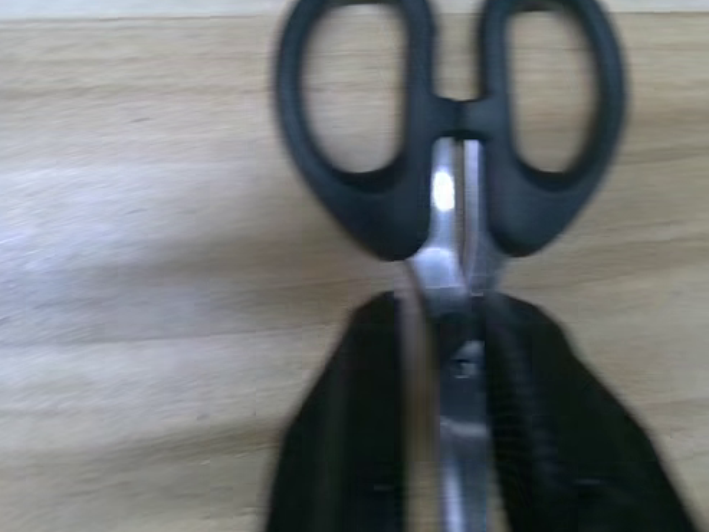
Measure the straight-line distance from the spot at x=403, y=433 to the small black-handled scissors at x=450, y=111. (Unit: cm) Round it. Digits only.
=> 5
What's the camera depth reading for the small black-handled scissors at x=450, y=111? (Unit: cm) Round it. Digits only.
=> 10
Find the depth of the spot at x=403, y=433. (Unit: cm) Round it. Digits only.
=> 7
